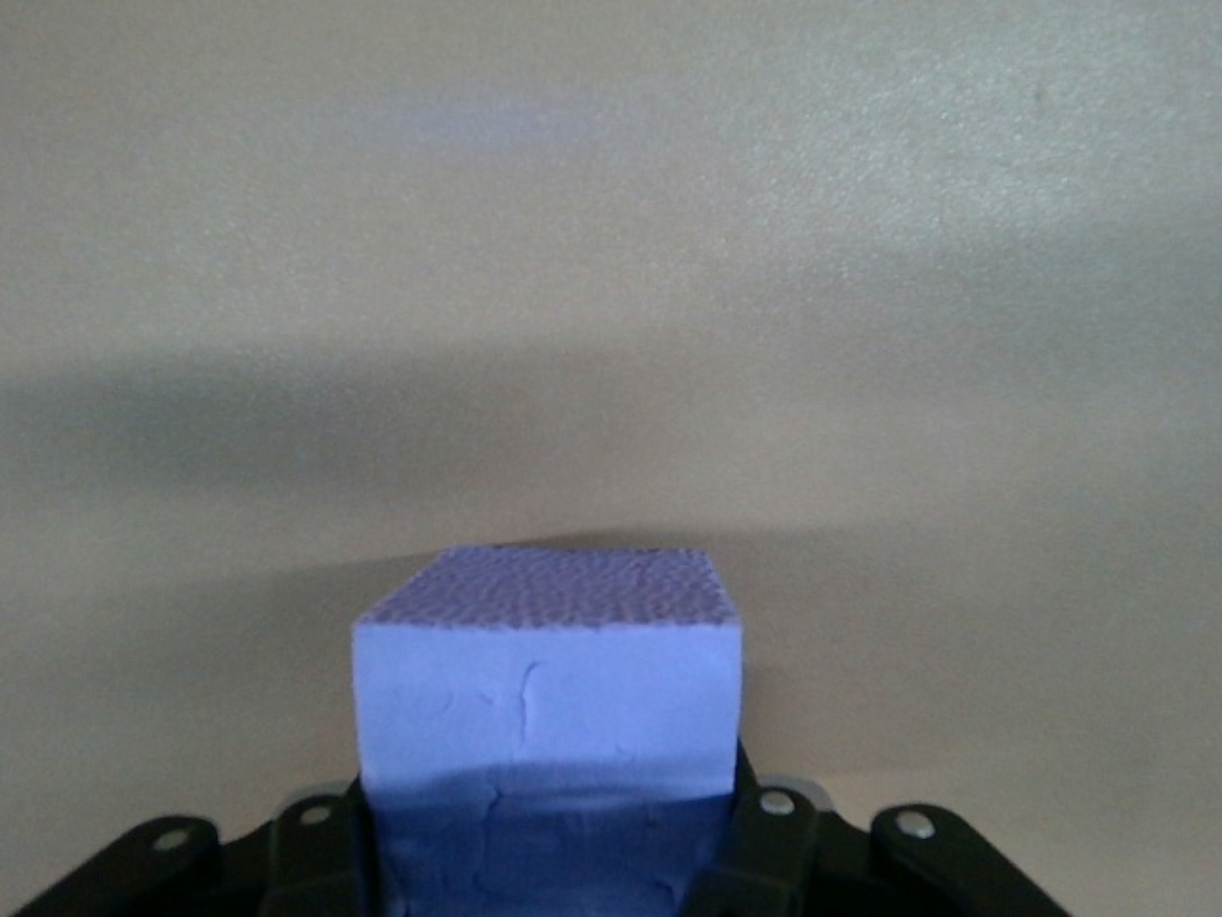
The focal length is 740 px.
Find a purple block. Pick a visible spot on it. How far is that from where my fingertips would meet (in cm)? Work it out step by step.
Where the fingertips would meet: pixel (566, 730), depth ≈ 16.4 cm
Purple block: pixel (548, 692), depth ≈ 11.5 cm
Forward = object depth - fingertip depth = 11.5 - 16.4 = -4.9 cm
Right of the fingertips ≈ 0.0 cm
Down from the fingertips ≈ -2.4 cm
Total distance = sqrt(forward^2 + right^2 + down^2) = sqrt((-4.9)^2 + 0.0^2 + (-2.4)^2) = 5.5 cm
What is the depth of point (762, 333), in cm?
15.5
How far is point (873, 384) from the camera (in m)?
0.157
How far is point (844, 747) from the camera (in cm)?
17.7
